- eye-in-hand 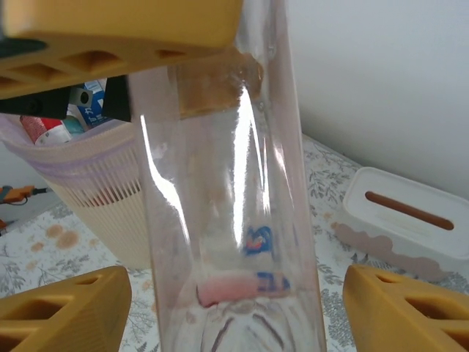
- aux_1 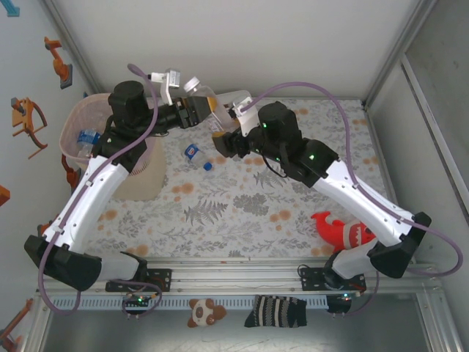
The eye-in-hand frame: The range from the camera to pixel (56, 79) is 6 centimeters.
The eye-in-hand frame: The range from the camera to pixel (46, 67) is 6 centimeters.
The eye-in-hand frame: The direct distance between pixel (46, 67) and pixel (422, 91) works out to 60 centimeters.
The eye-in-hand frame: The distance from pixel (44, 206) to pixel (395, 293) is 72 centimeters.
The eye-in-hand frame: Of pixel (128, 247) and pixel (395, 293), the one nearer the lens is pixel (395, 293).
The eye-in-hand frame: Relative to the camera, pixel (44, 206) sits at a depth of 62 centimeters.
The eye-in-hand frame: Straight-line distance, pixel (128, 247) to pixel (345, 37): 56 centimeters.
